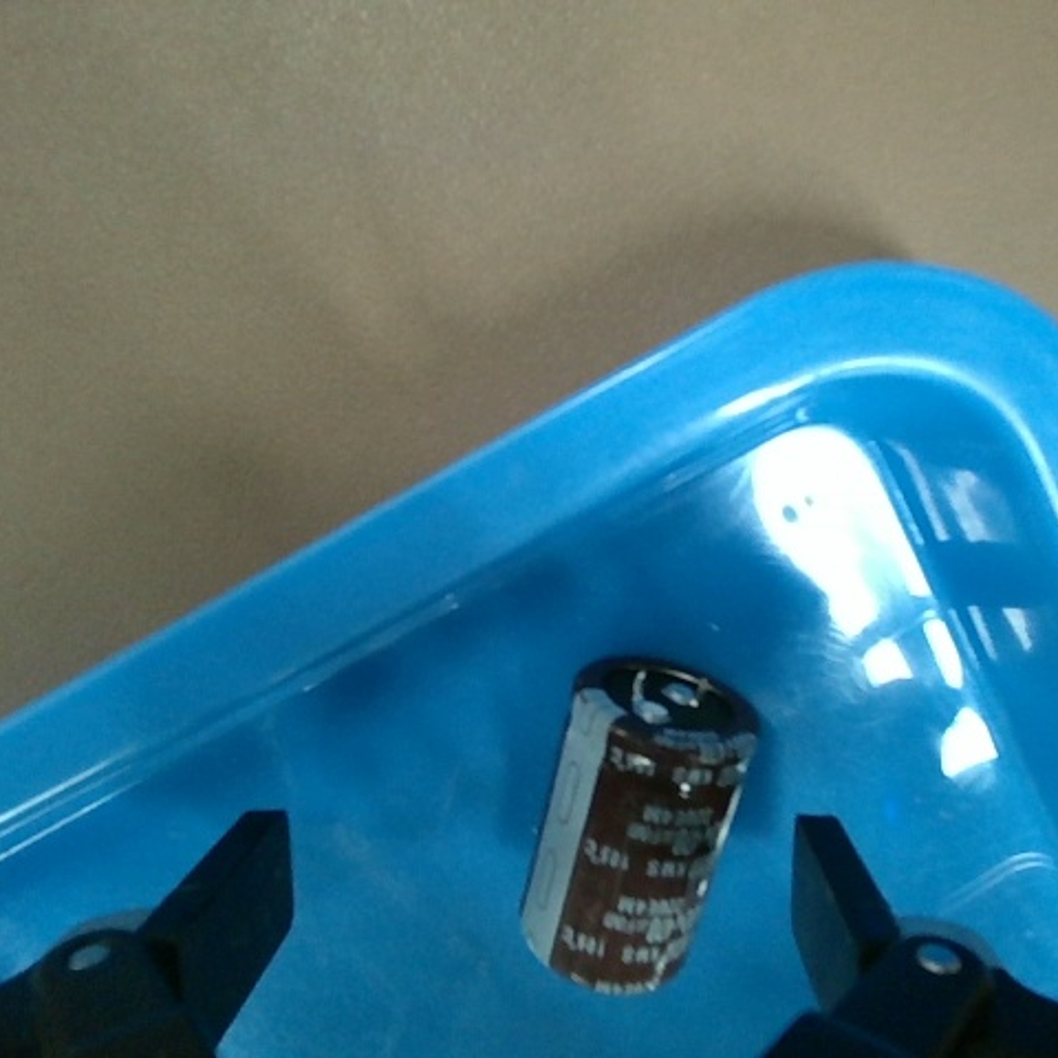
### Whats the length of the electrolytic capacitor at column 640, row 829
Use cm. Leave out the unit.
5.2

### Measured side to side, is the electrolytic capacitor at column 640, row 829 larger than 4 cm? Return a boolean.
false

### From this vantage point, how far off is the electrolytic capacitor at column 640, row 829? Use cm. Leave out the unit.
12.5

